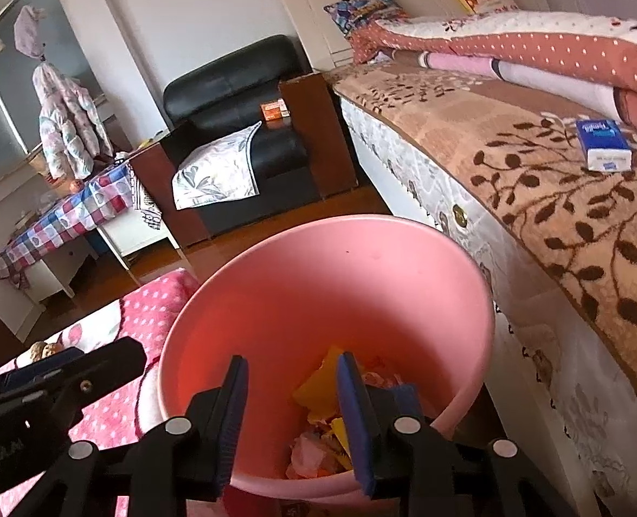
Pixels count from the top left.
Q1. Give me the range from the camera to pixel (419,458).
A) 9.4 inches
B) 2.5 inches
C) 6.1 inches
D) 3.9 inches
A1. B

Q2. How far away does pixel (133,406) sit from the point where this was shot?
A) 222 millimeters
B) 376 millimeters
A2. A

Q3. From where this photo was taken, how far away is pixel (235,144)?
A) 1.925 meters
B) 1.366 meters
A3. B

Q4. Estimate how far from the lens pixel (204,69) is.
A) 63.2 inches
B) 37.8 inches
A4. A

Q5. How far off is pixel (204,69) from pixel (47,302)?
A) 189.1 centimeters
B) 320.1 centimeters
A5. A

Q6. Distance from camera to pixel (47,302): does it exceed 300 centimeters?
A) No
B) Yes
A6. A

